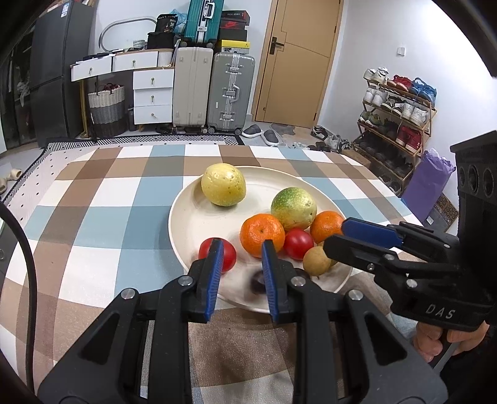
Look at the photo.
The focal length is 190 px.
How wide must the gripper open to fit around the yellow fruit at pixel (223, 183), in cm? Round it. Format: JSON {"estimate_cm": 5}
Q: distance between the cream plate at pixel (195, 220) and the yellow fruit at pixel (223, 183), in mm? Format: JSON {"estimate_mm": 51}
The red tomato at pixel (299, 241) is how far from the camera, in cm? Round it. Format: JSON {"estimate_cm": 17}
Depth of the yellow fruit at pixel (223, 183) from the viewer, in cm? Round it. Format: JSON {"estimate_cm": 20}
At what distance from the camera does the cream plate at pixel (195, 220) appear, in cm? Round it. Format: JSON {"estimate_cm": 20}
